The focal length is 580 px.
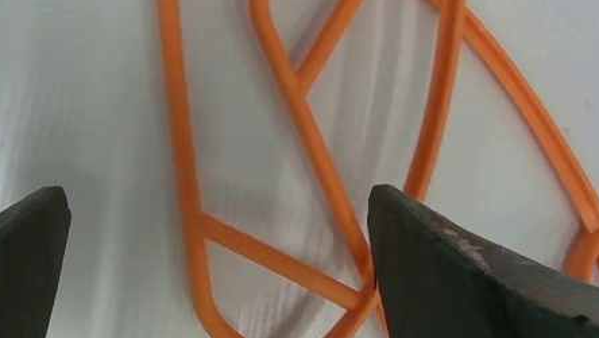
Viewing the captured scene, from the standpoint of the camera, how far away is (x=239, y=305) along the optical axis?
19.3cm

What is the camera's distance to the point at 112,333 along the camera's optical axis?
182 millimetres

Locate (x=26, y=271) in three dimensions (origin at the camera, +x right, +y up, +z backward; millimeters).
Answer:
(-55, -21, -112)

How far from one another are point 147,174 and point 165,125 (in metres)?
0.02

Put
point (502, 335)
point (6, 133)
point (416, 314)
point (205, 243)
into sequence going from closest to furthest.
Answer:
point (502, 335), point (416, 314), point (6, 133), point (205, 243)

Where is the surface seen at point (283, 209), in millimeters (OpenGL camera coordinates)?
(-6, -13, -196)

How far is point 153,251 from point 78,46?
0.227 feet

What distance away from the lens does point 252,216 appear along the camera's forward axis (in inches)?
7.60

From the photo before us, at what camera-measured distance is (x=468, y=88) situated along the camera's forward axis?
0.21 metres

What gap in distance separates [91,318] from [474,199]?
5.40 inches

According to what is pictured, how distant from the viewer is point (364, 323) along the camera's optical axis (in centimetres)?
20.7

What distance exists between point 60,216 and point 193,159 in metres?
0.06

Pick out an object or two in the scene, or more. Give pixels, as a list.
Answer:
- orange hanger (306, 113)

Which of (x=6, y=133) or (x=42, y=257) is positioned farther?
(x=6, y=133)

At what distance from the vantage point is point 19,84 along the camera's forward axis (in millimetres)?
169

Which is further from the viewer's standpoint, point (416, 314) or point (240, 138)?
point (240, 138)

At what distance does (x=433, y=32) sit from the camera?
0.21 meters

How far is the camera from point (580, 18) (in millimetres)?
229
